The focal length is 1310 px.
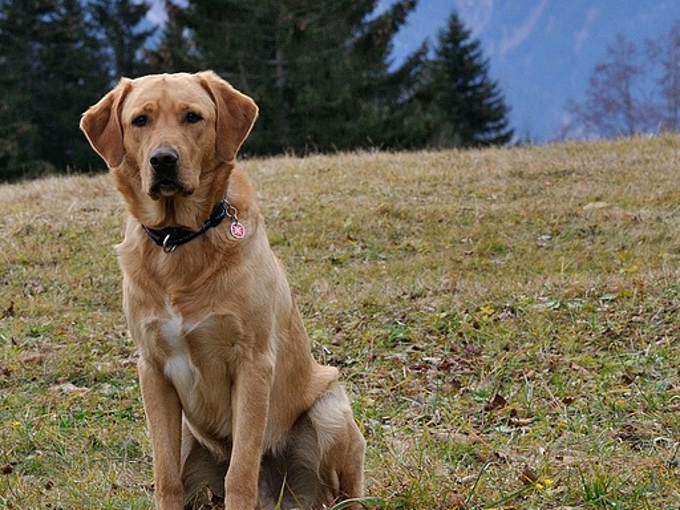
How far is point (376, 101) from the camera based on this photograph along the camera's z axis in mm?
39352

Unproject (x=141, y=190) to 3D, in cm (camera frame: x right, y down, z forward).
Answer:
(-86, -28, 557)

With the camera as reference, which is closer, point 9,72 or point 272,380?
point 272,380

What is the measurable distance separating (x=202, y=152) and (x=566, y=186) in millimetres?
11353

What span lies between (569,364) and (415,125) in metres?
29.0

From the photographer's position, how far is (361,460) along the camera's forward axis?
6014mm

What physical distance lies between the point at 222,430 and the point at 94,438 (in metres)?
2.54

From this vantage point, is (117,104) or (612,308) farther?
(612,308)

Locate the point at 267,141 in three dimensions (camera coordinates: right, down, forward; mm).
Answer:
(-2044, -3202, 36677)

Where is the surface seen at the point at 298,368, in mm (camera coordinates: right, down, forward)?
(-191, 507, 5887)

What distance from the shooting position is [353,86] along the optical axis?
37568 millimetres

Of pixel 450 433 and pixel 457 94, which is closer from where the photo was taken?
pixel 450 433

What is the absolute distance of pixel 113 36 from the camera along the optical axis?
55.5 m

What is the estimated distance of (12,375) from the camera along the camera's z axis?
9.53 metres

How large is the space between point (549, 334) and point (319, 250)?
3881mm

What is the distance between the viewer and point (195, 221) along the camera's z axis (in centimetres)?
553

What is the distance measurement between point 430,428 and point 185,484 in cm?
225

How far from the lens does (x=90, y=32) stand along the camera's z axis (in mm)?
54062

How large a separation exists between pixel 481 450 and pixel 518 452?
0.20m

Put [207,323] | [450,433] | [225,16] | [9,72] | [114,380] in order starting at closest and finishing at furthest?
[207,323], [450,433], [114,380], [225,16], [9,72]

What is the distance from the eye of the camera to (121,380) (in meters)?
9.51

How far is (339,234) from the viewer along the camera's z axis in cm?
1403

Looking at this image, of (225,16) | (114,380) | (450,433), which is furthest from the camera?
(225,16)
